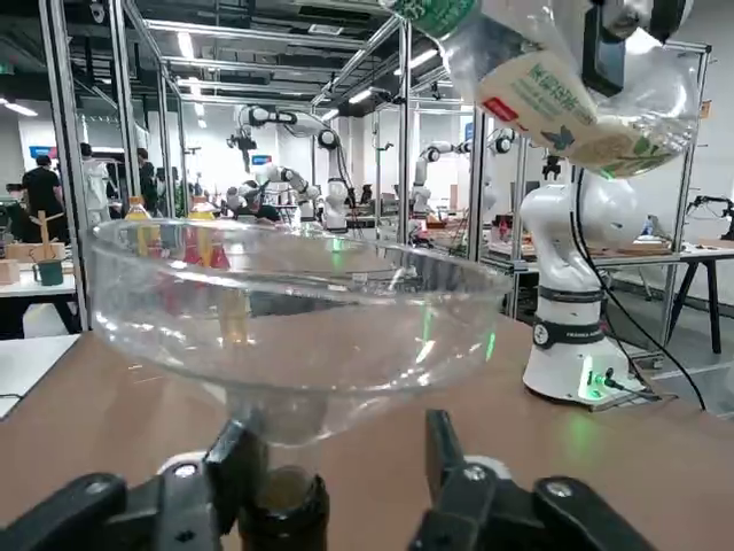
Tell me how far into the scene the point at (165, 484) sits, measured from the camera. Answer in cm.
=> 10.0cm
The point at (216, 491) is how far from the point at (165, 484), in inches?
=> 0.5in
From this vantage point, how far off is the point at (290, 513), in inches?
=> 5.6in
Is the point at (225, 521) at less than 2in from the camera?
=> No
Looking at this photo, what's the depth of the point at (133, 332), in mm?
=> 106mm
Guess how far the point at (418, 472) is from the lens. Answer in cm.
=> 62.0cm
